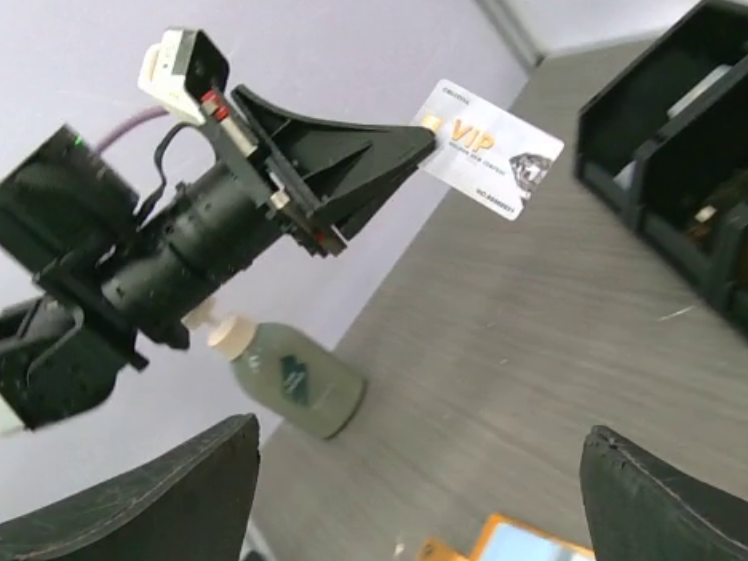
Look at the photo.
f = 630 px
From the image, the width of the card near (493, 147) is estimated at 5.5 cm.
